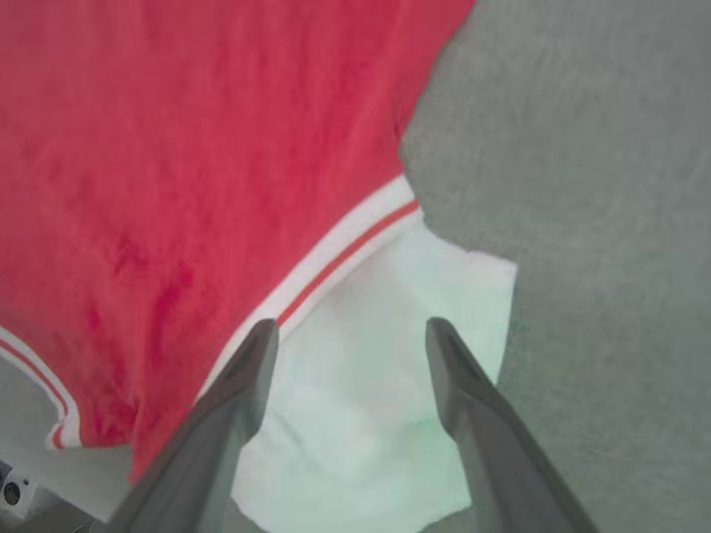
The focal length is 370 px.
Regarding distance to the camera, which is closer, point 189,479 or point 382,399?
point 189,479

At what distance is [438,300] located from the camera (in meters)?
0.143

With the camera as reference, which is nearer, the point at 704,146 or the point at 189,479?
the point at 189,479

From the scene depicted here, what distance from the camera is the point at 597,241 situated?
0.147 meters

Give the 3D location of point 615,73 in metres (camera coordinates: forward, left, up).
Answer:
(0.149, -0.106, 0.079)

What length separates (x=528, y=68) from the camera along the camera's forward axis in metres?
0.150

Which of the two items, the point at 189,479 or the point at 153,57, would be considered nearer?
the point at 189,479

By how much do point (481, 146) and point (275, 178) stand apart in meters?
0.085

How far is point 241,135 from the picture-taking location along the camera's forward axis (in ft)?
0.508

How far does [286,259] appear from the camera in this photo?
0.499ft

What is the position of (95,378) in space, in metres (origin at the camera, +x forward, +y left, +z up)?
(0.170, 0.125, -0.054)

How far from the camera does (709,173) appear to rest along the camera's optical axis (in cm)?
14.6

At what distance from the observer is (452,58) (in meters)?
0.150

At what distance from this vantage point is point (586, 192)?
0.147 meters

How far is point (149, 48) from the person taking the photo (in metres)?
0.156

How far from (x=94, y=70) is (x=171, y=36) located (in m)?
0.040

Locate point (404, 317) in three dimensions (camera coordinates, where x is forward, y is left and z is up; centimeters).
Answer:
(14.2, -1.9, -2.0)

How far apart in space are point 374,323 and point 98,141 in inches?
5.90

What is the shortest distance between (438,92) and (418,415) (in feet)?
0.425

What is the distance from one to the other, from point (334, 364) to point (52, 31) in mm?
199

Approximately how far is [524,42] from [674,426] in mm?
165
